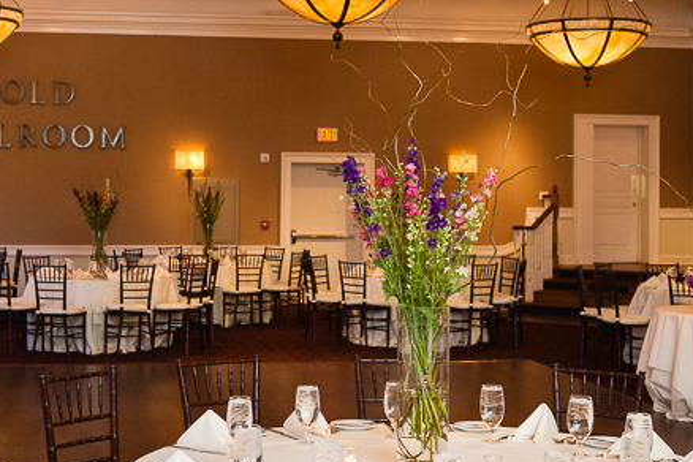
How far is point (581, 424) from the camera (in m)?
2.99
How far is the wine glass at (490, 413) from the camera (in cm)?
304.1
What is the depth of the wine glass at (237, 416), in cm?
292.8
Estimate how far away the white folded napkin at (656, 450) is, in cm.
317.4
